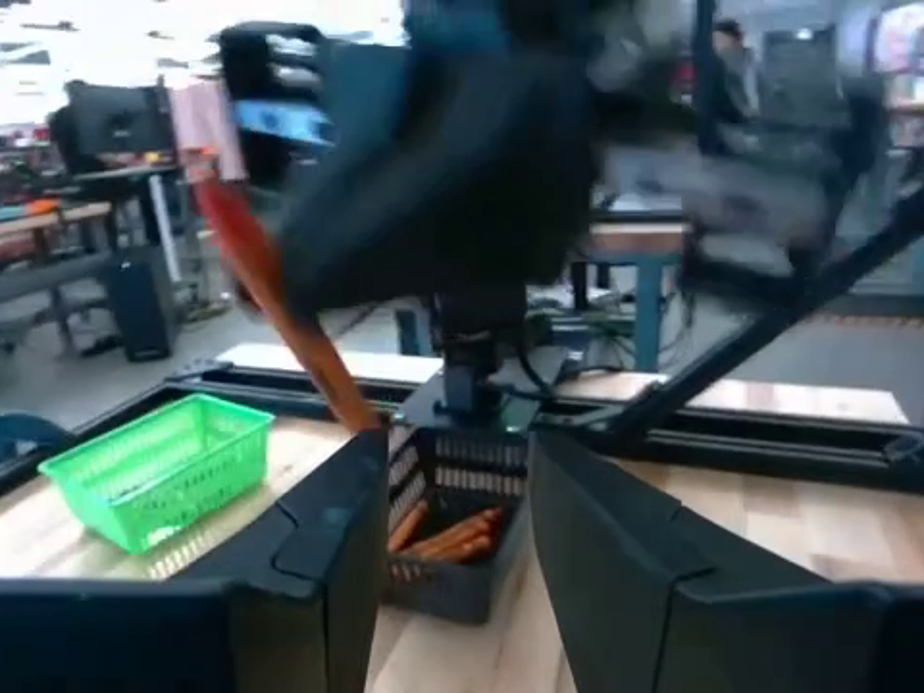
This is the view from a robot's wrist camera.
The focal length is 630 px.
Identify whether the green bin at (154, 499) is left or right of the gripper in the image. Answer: Left
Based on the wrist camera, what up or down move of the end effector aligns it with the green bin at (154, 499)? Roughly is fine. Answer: Down: 8 inches
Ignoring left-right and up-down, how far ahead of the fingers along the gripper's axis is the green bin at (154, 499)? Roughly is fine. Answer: About 11 inches
